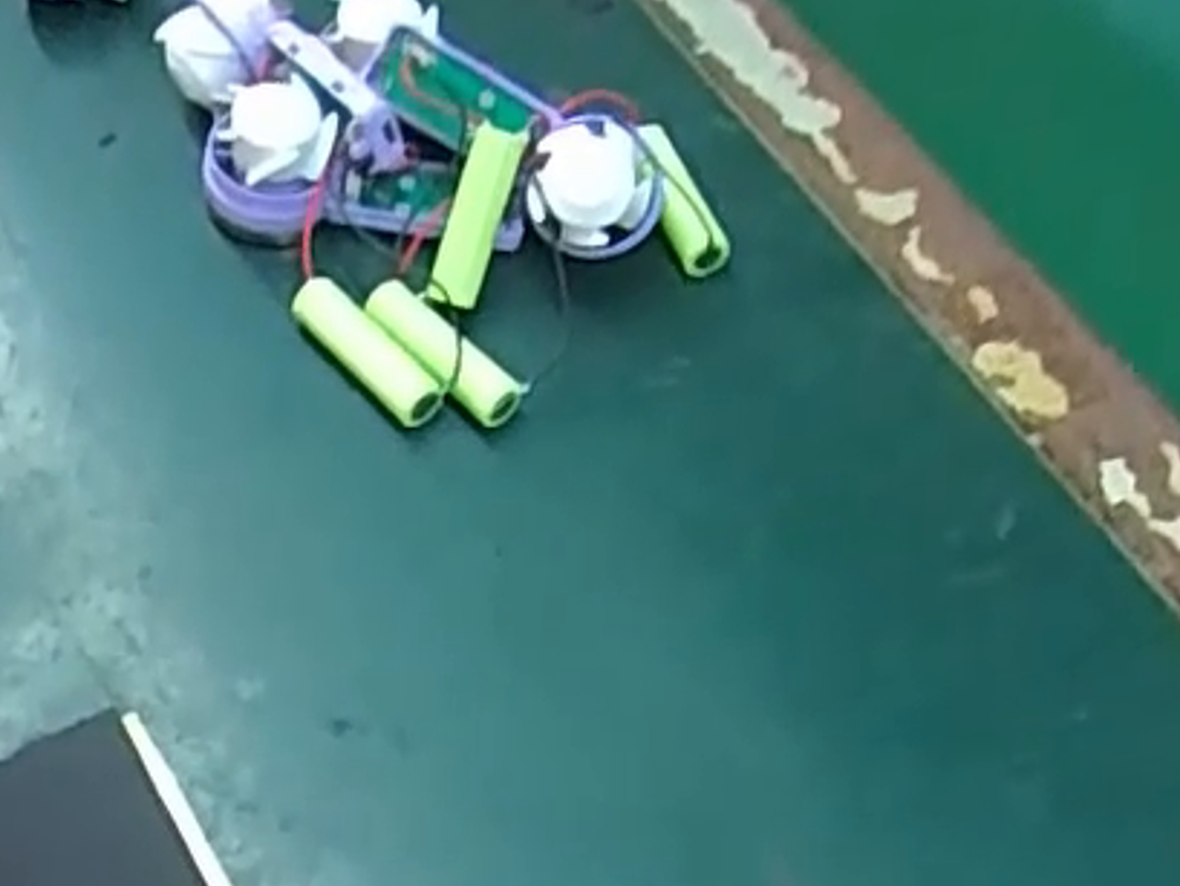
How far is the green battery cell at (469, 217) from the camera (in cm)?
45.6
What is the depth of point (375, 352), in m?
0.434
